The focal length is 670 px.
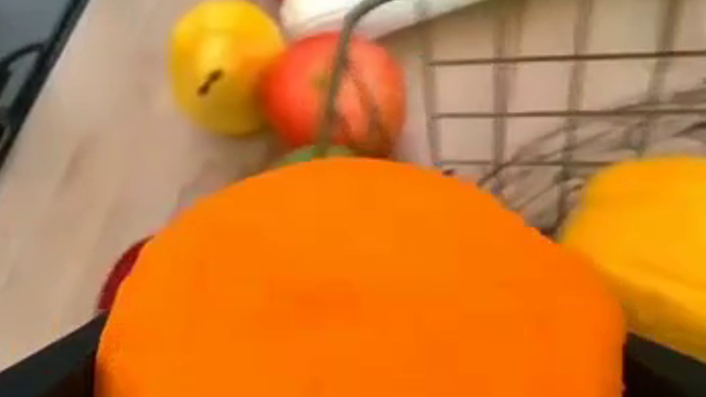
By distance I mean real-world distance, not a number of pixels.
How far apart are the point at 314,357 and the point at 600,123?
12.54 inches

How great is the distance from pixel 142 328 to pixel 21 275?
352mm

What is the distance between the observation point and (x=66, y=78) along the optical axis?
0.468 metres

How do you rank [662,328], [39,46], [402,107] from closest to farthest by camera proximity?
[662,328] → [402,107] → [39,46]

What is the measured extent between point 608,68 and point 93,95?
1.085 feet

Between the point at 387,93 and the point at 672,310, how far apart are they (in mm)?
163

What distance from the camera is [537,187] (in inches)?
13.50

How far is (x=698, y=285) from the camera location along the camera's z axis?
0.234 m

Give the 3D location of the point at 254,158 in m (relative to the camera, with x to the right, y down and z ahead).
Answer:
(-0.060, -0.024, 0.395)

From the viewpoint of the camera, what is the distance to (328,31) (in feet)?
1.269

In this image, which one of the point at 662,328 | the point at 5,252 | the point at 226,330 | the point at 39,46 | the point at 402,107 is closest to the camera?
the point at 226,330

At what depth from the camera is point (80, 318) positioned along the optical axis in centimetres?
35.7

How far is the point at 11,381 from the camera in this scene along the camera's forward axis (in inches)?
2.87

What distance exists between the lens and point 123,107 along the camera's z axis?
44.0cm

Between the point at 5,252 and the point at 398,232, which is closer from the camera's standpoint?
the point at 398,232

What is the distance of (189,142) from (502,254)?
353 mm

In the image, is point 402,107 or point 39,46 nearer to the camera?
point 402,107

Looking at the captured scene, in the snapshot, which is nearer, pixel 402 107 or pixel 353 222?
pixel 353 222

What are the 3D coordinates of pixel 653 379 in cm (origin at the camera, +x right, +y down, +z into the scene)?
(3.7, 2.3, 8.5)

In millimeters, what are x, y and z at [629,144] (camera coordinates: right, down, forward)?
(137, -27, 346)

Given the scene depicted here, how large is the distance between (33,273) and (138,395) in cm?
35.2

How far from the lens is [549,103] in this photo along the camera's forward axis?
37.4 centimetres

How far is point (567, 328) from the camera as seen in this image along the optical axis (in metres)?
0.079
